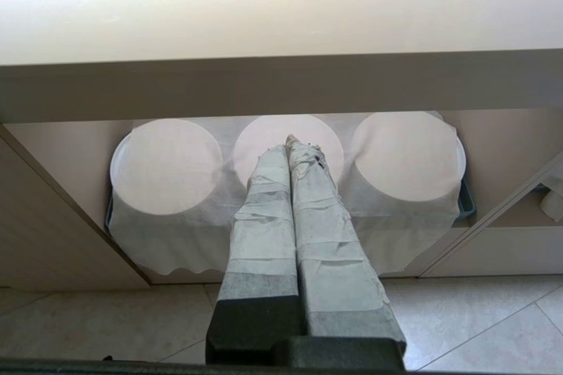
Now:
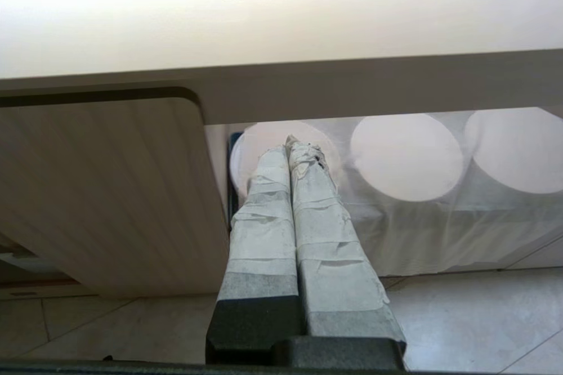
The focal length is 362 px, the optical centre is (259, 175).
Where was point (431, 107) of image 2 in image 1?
[217, 111]
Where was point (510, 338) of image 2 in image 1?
[417, 345]
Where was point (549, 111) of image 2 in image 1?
[441, 119]
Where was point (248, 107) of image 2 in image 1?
[29, 107]
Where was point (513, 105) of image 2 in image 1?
[304, 111]
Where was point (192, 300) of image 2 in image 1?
[107, 296]
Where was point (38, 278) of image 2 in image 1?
out of view
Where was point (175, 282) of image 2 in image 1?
[78, 277]
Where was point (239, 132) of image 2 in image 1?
[129, 131]
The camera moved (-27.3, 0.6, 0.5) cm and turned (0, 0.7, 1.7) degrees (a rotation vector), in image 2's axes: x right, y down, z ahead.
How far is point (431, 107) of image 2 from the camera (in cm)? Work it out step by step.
Same point in image 1: (217, 111)
Lens distortion: small
With the camera's turn undone = (217, 111) rotated by (0, -0.7, -1.7) degrees = (211, 112)
Shift in x = 211 - 431 = -220 px
Pixels from centre = 211 - 259 = -48 px
Depth = (focal length × move right - pixels from centre × move ahead) / shift = (362 × (-27.3) - (-48) × 0.5) / (-220) = (-9882.6 - (-24)) / (-220) = -9858.6 / (-220) = 44.8 cm
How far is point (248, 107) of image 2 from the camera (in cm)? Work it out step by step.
Same point in image 1: (29, 107)
Lens distortion: small
With the camera's turn undone = (29, 107) rotated by (0, -0.7, -1.7) degrees = (21, 113)
Shift in x = 21 - 248 = -227 px
Pixels from centre = 21 - 259 = -238 px
Depth = (focal length × move right - pixels from centre × move ahead) / shift = (362 × (-27.3) - (-238) × 0.5) / (-227) = (-9882.6 - (-119)) / (-227) = -9763.6 / (-227) = 43.0 cm
